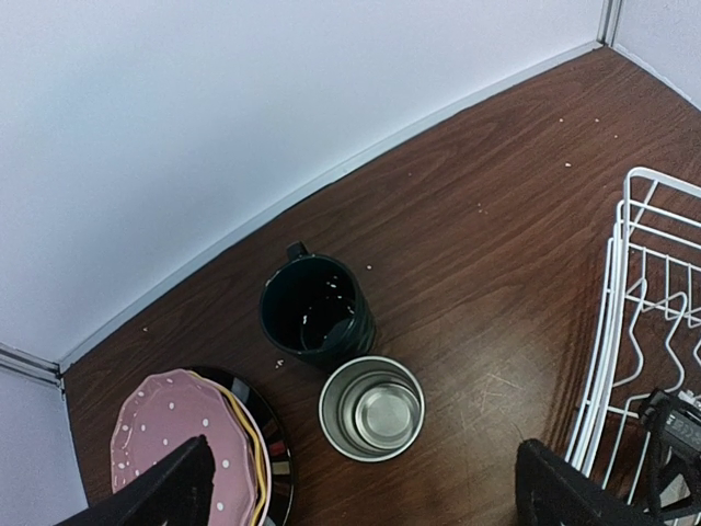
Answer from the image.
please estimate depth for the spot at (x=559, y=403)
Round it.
Roughly 11 in
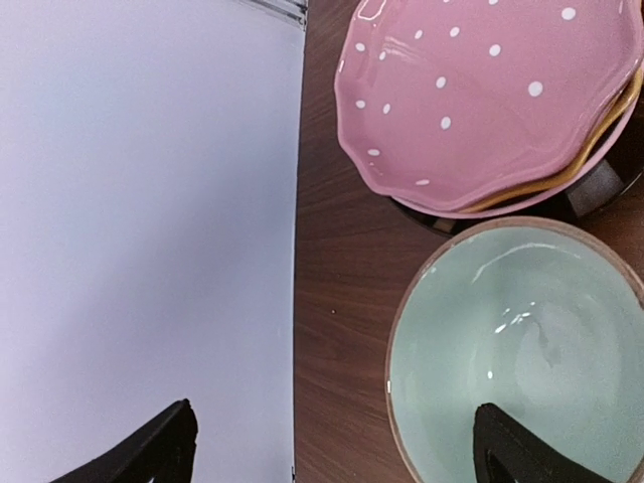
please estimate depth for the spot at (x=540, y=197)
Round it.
Roughly 5 in
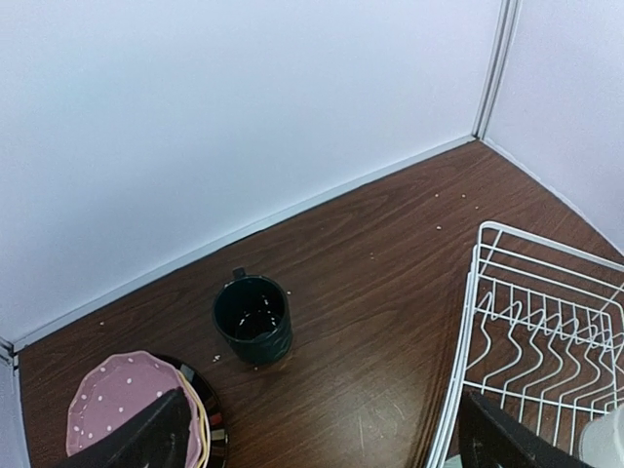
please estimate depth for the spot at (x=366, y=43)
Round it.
Roughly 18 in
